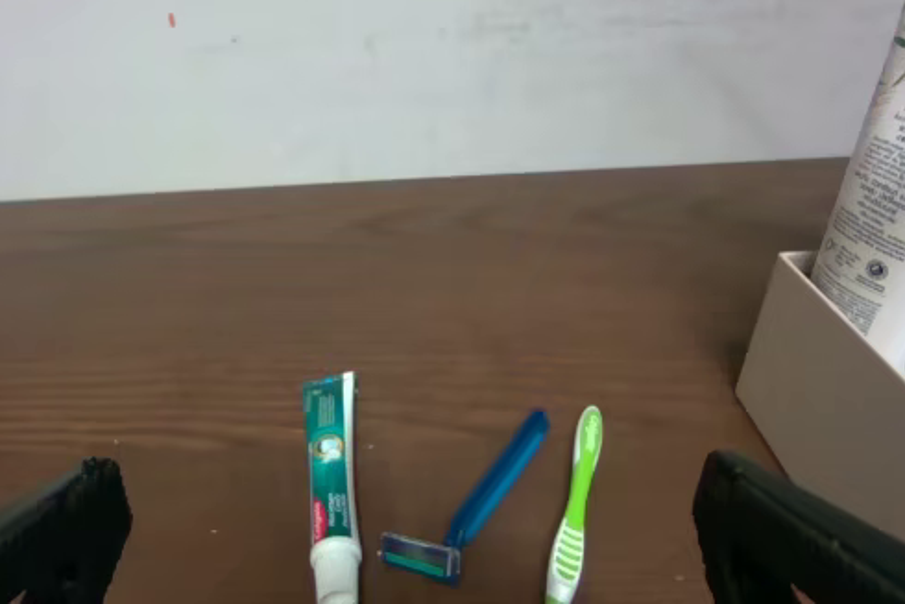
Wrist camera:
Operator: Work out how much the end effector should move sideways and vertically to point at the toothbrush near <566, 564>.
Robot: The offset is 7.2 cm to the right and 14.7 cm down.
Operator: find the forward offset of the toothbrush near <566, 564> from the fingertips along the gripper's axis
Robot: The toothbrush near <566, 564> is 10.0 cm ahead.
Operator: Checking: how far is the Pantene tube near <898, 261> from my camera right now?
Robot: It's roughly 23.1 cm from the lens.
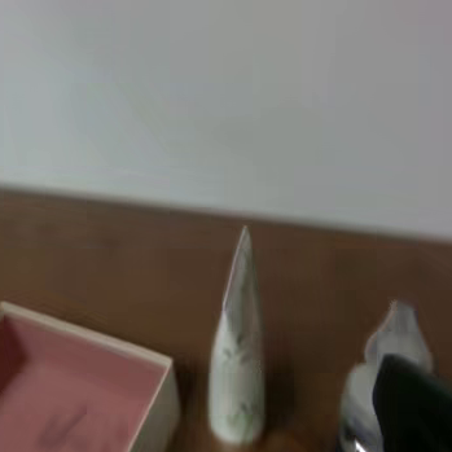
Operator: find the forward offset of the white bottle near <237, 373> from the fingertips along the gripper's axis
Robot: The white bottle near <237, 373> is 14.5 cm ahead.
